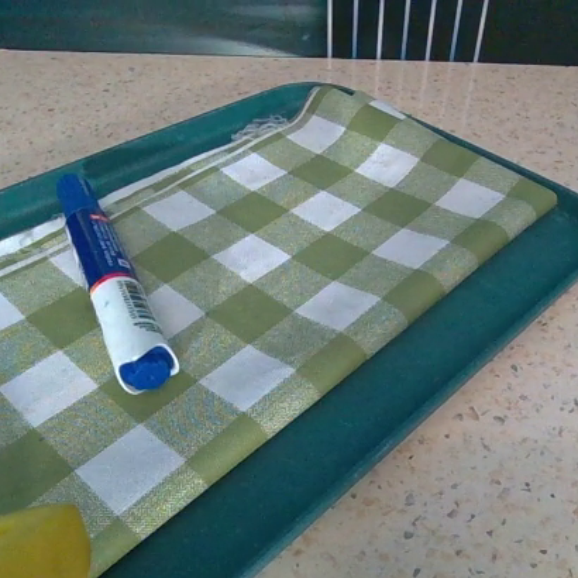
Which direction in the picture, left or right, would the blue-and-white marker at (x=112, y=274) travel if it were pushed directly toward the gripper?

right

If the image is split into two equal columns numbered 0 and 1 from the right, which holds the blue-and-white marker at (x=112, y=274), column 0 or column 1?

column 1

